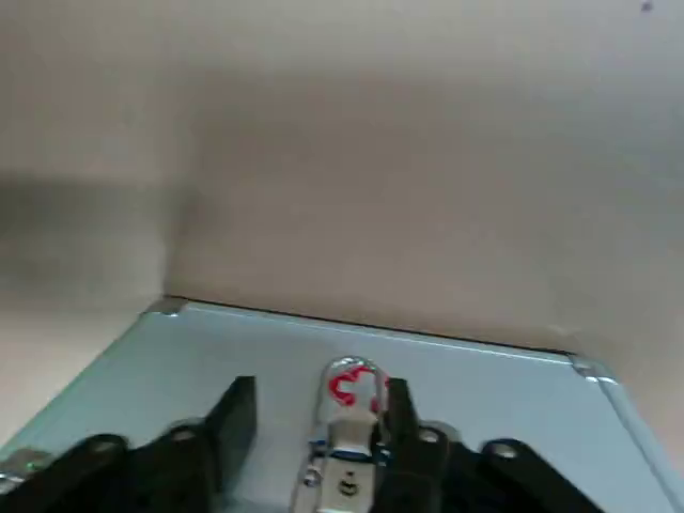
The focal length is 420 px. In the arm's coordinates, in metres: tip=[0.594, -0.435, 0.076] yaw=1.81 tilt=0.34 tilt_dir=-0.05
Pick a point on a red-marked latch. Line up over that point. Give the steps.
Red-marked latch: at (353, 389)
Where the gripper would land: (344, 295)
Gap right in the image ≈ 0.010 m
Gap up in the image ≈ -0.010 m
Image right, in the arm's axes = (cos(yaw), sin(yaw)) = (cos(1.81), sin(1.81)) = (-0.237, 0.972)
Image up, in the arm's axes = (-sin(yaw), cos(yaw)) = (-0.972, -0.237)
Move = gap right * image right + gap up * image up = 0.010 * (-0.237, 0.972) + (-0.010) * (-0.972, -0.237) = (0.007, 0.012) m
New position = tip + move = (0.594, -0.435) + (0.007, 0.012) = (0.601, -0.423) m
Distance to move = sqrt(0.007^2 + 0.012^2) = 0.014 m
Lined up already (within 0.02 m)? 0.014 < 0.02, so yes
